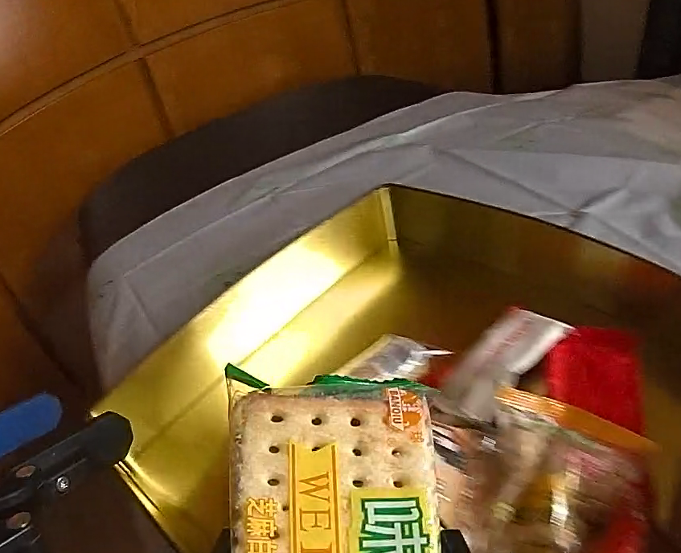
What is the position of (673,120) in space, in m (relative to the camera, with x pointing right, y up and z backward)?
(0.456, 0.256, -0.562)

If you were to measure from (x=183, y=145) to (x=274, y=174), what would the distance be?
0.273 metres

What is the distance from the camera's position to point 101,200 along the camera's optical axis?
67.0 cm

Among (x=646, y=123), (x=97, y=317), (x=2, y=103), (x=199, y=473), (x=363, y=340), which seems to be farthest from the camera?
(x=2, y=103)

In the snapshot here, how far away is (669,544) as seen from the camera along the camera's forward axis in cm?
14.5

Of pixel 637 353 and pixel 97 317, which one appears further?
pixel 97 317

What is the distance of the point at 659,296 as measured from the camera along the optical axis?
0.257m

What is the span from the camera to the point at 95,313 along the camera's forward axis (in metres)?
0.431

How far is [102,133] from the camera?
0.744 meters

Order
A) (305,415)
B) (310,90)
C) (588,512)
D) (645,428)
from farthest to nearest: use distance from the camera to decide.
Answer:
1. (310,90)
2. (645,428)
3. (588,512)
4. (305,415)

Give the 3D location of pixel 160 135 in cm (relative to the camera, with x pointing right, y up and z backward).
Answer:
(-30.7, 26.2, -80.6)

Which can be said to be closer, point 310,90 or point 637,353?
point 637,353

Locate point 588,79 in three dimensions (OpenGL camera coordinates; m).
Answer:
(0.719, 0.641, -1.277)

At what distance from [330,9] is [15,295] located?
77.6cm

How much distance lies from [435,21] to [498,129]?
1.927ft

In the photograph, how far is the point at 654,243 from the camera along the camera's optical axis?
343mm

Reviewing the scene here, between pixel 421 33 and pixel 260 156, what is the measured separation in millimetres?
599

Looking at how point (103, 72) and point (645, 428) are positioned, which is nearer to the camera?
point (645, 428)

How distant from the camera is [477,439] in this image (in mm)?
210

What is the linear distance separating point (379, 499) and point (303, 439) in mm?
22

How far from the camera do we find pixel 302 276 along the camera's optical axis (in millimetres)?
346

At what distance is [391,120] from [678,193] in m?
0.351

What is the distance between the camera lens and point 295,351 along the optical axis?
0.321 meters
